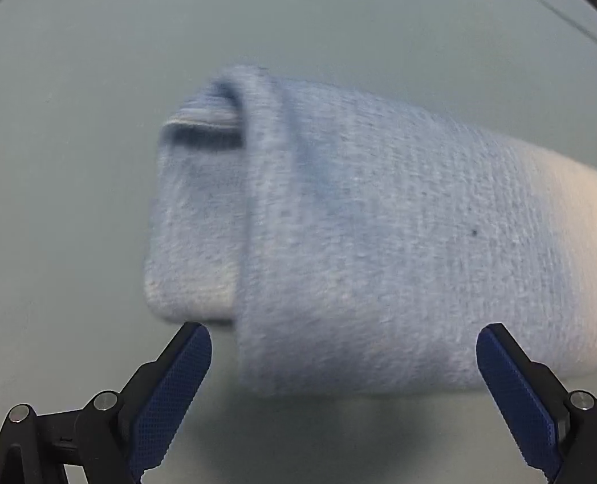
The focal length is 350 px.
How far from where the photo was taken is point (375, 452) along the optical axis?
0.708ft

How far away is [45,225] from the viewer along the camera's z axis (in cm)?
23.9

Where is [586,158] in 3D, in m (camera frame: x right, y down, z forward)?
(0.361, -0.104, 0.327)

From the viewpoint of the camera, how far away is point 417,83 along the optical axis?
317 millimetres

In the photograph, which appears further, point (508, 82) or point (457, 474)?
point (508, 82)

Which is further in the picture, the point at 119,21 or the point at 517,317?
the point at 119,21

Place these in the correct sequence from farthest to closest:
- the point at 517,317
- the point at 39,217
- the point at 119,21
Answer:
the point at 119,21 > the point at 39,217 > the point at 517,317

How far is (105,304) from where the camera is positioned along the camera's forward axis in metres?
0.23

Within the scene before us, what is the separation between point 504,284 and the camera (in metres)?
0.19

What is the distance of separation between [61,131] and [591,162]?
0.60 metres

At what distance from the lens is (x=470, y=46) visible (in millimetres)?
356

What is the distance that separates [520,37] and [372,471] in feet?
1.91

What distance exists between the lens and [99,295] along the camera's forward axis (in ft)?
0.76

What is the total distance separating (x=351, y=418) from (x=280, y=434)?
5.1 cm

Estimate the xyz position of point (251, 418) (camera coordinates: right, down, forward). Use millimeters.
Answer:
(-34, 118, 215)

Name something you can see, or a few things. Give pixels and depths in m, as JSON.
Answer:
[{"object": "pale teal sheet", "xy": [340, 3], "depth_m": 0.349}]

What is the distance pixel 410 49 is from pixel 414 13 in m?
0.08

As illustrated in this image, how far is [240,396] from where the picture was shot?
218 millimetres
